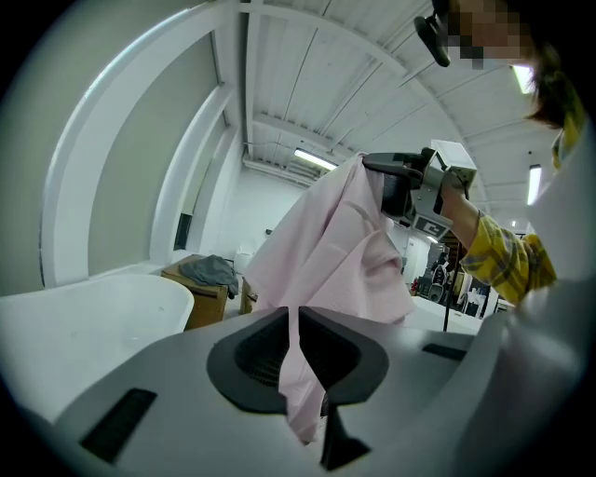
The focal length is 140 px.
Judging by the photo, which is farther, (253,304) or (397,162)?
(253,304)

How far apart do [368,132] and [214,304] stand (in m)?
2.897

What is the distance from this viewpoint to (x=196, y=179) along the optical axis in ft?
5.321

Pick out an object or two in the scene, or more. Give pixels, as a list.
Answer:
- cloth (345, 243)

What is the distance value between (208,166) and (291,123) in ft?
5.050

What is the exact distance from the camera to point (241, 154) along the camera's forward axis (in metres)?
2.693

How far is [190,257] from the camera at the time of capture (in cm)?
115.2

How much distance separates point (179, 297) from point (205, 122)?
63.75 inches

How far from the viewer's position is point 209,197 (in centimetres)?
184.7

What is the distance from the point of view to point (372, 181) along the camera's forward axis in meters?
0.227

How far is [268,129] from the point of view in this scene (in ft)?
7.201

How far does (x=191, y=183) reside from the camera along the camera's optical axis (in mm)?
1515

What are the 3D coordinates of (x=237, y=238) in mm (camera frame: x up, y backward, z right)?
(57, -3273, -1342)

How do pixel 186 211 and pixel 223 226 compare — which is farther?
pixel 223 226

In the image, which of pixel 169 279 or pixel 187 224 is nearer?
pixel 169 279

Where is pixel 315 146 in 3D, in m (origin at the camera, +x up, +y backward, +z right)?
(1.838, -2.441, 0.427)

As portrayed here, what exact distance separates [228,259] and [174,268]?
2511 millimetres

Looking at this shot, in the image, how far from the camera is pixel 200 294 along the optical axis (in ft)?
2.570
